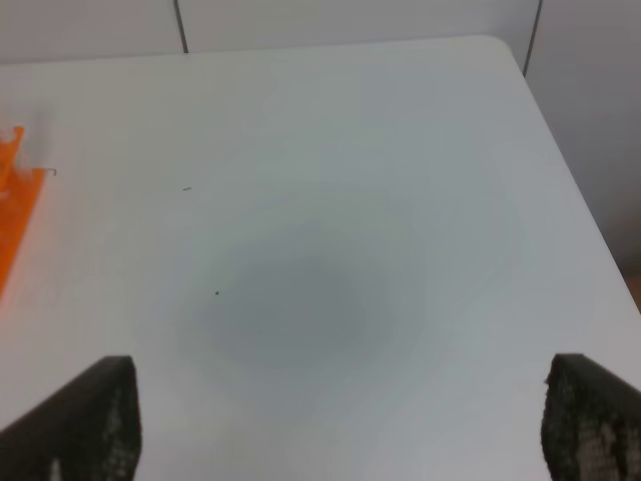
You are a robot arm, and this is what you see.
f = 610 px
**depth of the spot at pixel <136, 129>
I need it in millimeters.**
It's roughly 597 mm from the lens.

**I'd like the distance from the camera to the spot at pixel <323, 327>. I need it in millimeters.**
The camera is 435 mm from the spot at pixel <323, 327>.

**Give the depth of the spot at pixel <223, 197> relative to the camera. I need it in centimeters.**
I'd say 53.1 cm.

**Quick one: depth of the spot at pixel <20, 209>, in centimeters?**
About 50.8 cm.

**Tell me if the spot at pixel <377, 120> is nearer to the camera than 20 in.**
No.

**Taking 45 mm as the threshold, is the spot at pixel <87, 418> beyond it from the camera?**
Yes.

